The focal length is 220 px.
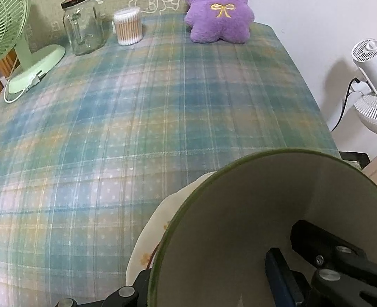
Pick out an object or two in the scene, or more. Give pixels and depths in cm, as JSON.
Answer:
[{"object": "desk", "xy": [114, 146], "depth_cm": 25.8}]

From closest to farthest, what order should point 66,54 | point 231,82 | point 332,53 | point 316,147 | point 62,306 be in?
point 62,306, point 316,147, point 231,82, point 66,54, point 332,53

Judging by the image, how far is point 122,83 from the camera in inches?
12.93

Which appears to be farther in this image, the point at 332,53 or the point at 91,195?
the point at 332,53

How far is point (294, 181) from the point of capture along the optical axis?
9.3cm

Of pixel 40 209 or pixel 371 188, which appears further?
pixel 40 209

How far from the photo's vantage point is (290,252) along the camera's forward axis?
4.10 inches

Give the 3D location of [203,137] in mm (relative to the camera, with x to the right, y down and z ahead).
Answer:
(17, -19, 258)

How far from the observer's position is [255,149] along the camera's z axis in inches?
9.70

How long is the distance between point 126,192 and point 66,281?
0.392ft

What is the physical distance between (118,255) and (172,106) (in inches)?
7.74

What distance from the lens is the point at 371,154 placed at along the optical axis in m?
0.991

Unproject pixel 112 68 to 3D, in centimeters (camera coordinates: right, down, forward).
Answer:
(-14.4, -16.0, 36.0)

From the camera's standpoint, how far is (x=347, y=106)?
0.500 metres

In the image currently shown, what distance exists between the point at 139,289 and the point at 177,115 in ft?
0.758

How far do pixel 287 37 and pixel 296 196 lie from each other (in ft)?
1.950

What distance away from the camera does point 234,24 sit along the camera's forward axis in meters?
0.363

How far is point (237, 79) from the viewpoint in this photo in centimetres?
32.4
